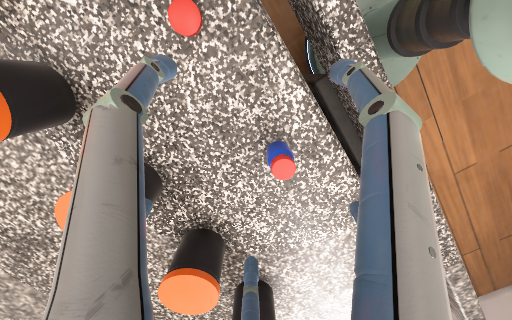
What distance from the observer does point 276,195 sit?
1.313ft

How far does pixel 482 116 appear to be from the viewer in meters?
1.132

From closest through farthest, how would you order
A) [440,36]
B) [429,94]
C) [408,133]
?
[408,133], [440,36], [429,94]

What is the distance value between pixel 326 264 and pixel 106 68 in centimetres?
57.4

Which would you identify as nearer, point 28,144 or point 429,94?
point 28,144

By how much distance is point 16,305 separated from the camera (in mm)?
517

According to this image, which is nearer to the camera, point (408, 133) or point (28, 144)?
point (408, 133)

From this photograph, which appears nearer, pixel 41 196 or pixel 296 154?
pixel 296 154

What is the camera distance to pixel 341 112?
51.8 cm

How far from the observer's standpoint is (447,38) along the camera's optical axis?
43.8cm

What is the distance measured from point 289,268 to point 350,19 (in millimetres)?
516

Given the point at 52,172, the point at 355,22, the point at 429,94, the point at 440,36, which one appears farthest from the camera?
the point at 429,94

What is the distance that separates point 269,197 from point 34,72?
39.7 centimetres

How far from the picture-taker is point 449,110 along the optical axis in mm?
1116

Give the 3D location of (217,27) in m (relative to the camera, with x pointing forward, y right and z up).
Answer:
(0.290, -0.055, 0.189)

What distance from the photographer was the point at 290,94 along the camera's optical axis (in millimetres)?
327

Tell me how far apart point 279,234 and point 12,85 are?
1.521 feet

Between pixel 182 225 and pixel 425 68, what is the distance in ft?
4.360

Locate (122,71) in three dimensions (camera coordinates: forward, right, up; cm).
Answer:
(31.1, -20.4, 13.5)

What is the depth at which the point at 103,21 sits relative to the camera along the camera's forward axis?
11.24 inches

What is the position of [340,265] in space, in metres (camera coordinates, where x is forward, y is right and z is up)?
(0.477, 0.199, -0.248)

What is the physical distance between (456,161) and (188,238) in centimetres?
159.9

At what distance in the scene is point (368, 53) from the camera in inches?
14.14
